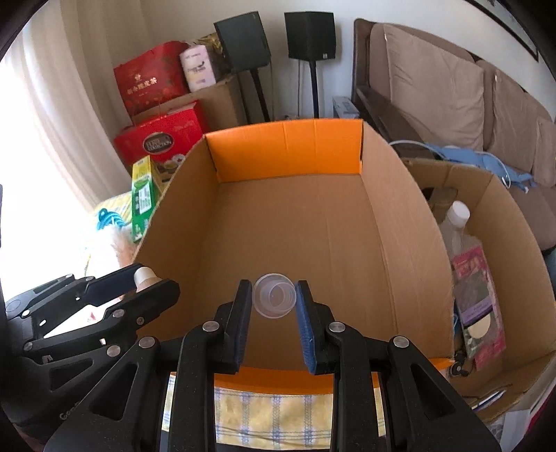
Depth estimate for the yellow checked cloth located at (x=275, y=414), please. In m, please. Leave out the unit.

0.146

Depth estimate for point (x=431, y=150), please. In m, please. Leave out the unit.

0.383

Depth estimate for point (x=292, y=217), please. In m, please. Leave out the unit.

0.284

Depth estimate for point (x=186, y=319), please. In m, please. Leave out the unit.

0.216

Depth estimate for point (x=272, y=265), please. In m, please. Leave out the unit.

0.245

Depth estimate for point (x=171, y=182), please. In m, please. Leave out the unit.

0.227

